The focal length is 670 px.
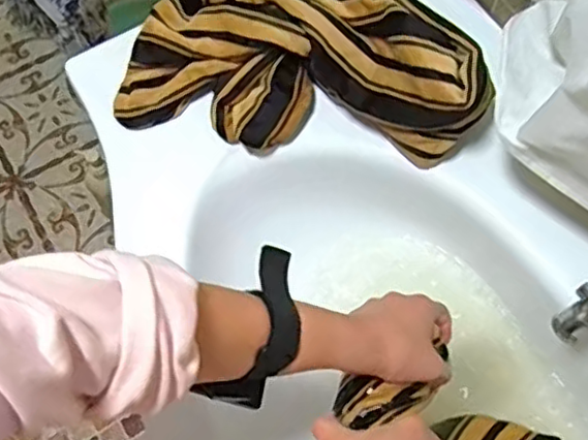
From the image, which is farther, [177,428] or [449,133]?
[449,133]

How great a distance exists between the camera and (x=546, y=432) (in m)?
0.67

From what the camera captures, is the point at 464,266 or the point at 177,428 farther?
the point at 464,266

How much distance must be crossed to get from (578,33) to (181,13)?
394 mm

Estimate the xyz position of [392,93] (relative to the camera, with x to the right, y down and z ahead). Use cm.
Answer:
(9.2, -11.9, 63.5)

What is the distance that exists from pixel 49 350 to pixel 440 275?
510 mm

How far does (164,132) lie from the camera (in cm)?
76.5

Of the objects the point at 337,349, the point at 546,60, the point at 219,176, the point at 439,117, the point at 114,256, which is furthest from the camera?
the point at 219,176

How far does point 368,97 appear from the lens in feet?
2.13

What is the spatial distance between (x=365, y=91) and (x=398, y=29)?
0.217ft

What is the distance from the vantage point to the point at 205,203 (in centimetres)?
67.8

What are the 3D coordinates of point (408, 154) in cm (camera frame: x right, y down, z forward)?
(11.3, -6.5, 66.5)

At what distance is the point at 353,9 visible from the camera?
0.66 m

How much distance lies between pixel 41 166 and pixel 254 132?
1.28 metres

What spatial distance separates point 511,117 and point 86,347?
1.300 feet

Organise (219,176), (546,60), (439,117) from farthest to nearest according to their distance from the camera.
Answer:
(219,176)
(439,117)
(546,60)

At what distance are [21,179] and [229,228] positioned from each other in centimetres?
125.8

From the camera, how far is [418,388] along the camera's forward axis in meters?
0.52

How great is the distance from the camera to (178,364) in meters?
0.35

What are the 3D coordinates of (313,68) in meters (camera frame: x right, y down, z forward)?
(0.019, -0.147, 0.656)

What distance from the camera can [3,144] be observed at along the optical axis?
1.84m

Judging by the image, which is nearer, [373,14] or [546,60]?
[546,60]

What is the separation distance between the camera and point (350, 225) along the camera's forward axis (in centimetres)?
73.3
